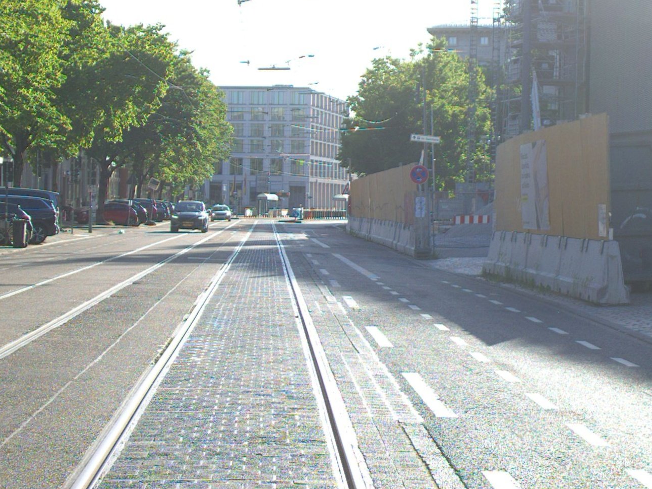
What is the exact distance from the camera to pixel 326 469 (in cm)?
984

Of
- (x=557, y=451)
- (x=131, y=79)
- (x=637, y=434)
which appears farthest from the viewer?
(x=131, y=79)

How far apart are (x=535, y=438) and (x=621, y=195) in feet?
53.0

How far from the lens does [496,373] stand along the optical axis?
15.8 meters

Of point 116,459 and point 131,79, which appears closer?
point 116,459

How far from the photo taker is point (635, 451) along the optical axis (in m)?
11.1

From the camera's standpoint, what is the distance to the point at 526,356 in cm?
1780

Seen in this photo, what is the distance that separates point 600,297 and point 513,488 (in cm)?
1922

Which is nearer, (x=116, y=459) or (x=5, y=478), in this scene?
(x=5, y=478)

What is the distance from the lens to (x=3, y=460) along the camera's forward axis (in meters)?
9.90

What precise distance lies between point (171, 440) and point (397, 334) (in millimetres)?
9155

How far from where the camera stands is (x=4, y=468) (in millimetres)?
9569

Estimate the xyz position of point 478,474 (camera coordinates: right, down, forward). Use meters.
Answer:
(0.88, 1.31, 9.90)

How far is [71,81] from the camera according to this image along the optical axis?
185 ft

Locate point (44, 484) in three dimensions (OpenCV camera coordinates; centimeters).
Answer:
(-150, 127, 923)

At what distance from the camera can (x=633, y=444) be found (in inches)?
449

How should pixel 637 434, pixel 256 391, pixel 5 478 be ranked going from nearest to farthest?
pixel 5 478, pixel 637 434, pixel 256 391

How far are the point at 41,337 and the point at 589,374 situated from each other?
6054 mm

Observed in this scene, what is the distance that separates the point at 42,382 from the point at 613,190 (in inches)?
620

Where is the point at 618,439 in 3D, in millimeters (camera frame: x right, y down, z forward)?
(1977, 1305, 11664)

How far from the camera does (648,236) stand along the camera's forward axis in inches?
1191

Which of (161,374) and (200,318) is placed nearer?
(161,374)

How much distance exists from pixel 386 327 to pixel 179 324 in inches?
99.7
